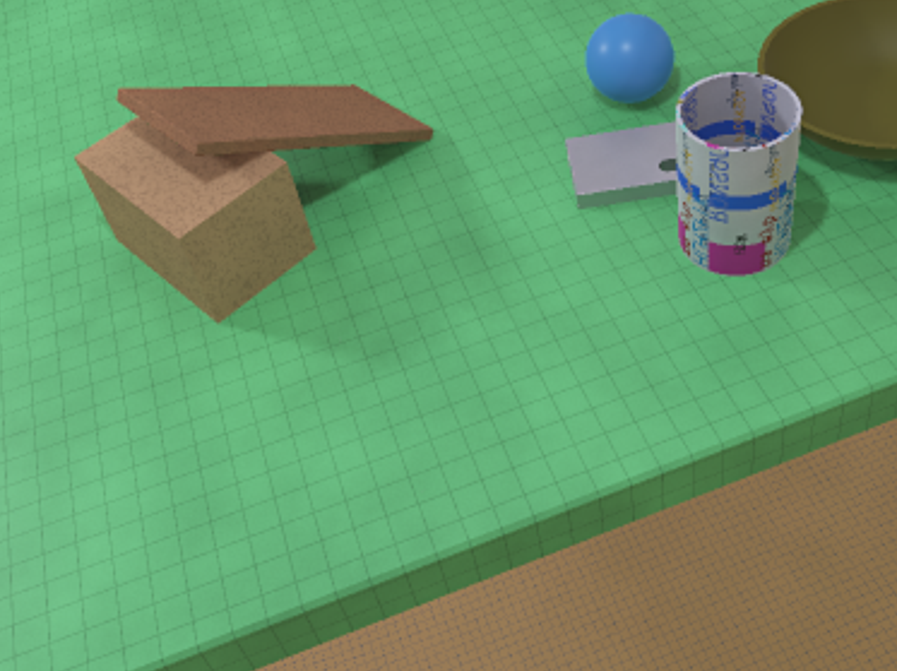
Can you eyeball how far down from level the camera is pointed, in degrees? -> Approx. 50°
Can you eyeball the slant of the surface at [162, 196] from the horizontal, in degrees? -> Approx. 0°
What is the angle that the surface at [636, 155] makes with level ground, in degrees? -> Approx. 0°
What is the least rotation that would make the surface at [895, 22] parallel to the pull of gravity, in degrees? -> Approx. 36°
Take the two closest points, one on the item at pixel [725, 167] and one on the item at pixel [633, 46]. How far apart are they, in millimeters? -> Approx. 66 millimeters
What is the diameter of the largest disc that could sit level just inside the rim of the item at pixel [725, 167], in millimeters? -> Approx. 45 millimeters
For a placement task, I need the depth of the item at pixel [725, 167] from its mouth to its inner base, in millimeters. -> Approx. 68 millimeters
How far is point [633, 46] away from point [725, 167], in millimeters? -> Approx. 121 millimeters
